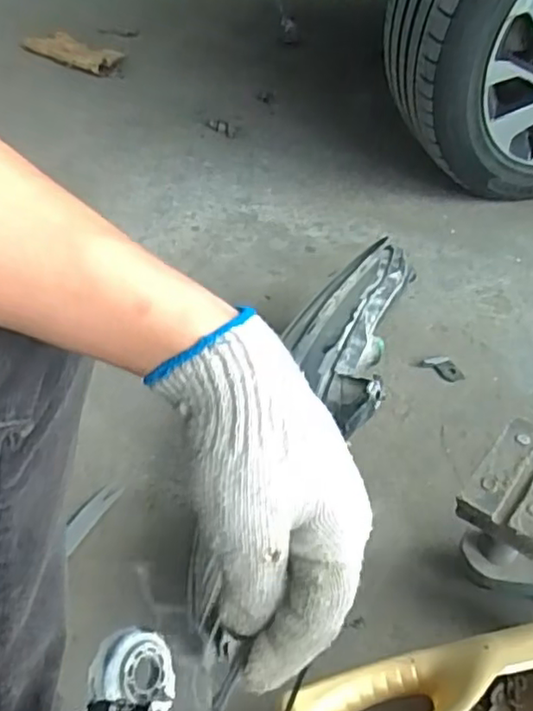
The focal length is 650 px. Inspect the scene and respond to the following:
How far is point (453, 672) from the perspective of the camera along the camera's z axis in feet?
1.767

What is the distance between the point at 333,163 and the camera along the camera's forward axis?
4.417 ft

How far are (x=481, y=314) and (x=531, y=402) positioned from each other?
0.194m

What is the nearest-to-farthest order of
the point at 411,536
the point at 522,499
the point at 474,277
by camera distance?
the point at 522,499
the point at 411,536
the point at 474,277

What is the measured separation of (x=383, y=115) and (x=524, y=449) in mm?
939

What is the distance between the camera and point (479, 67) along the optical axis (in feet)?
3.198

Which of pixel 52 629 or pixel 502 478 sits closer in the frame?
pixel 52 629

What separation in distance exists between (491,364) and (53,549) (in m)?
0.685

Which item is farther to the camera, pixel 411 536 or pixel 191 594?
pixel 411 536

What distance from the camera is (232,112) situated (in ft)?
4.873

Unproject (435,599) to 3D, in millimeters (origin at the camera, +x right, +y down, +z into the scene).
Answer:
(179, 257, 671)

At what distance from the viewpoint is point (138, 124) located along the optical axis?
1491mm

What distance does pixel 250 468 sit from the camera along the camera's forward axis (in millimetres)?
253

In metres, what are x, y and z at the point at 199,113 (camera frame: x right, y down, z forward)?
(-0.148, -0.554, 1.495)

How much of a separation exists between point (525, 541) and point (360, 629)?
0.702 ft

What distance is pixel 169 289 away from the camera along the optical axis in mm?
265

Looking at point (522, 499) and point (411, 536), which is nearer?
point (522, 499)

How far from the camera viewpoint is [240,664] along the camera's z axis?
27.7 cm

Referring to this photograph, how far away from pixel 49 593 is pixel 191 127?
1.212 meters

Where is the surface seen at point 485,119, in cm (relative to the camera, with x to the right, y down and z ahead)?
(37.5, -40.3, 105.7)

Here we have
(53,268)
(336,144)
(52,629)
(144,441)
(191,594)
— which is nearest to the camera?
(53,268)

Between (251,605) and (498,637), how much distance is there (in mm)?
362

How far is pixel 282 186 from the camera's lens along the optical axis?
4.209ft
